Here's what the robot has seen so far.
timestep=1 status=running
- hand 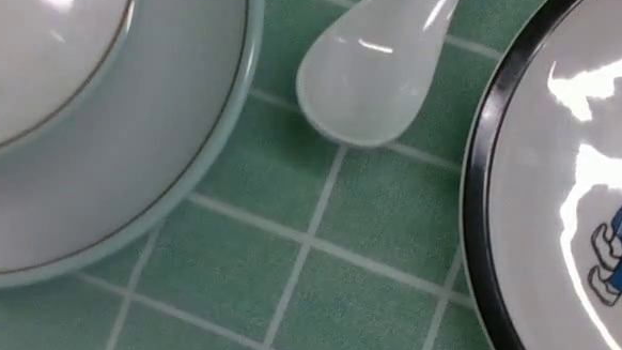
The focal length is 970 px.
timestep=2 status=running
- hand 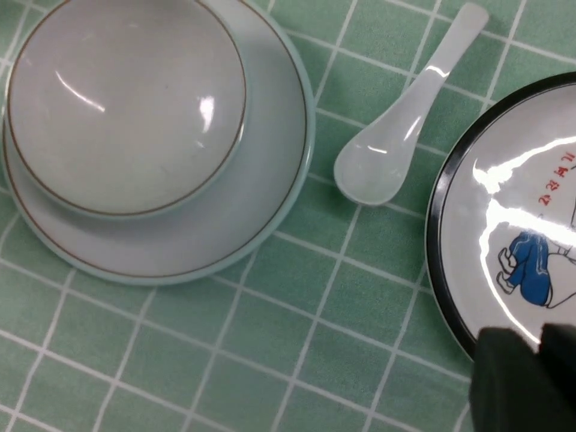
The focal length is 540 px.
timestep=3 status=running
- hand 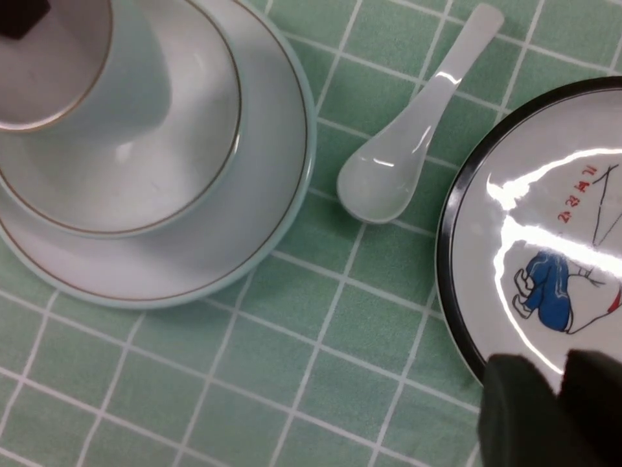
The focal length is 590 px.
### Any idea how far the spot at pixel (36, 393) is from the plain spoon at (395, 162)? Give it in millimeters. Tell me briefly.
My estimate is 230 mm.

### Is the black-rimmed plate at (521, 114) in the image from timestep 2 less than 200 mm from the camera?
no

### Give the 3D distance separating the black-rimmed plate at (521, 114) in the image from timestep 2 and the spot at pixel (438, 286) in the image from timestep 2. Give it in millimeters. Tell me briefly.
I'd say 110 mm.

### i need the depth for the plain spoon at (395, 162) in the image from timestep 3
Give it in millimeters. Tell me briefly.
313 mm or so.

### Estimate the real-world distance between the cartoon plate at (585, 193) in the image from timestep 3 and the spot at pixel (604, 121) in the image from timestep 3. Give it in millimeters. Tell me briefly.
Around 40 mm, point to point.

